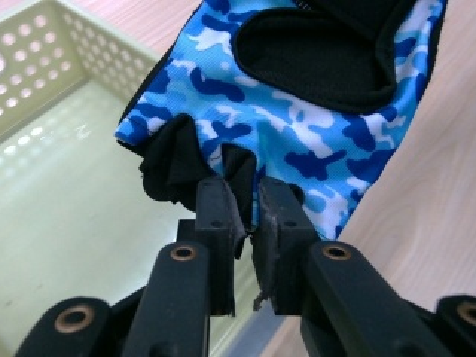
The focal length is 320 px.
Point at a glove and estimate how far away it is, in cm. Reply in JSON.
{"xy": [301, 63], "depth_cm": 9.6}
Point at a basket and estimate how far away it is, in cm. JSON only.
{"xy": [36, 228], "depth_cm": 25.0}
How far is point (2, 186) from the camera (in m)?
0.270
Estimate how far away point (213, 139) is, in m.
0.095
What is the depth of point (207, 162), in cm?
9.8
